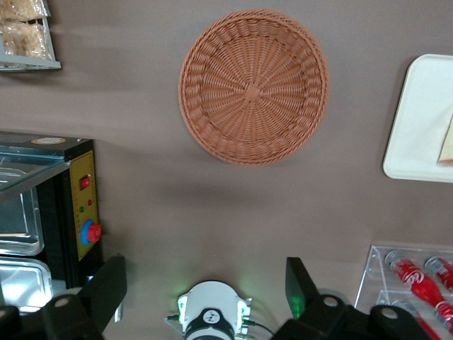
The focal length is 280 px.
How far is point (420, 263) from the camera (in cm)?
70.8
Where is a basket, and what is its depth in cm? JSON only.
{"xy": [255, 84], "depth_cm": 57.0}
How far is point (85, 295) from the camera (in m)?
0.113
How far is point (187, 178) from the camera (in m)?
0.652
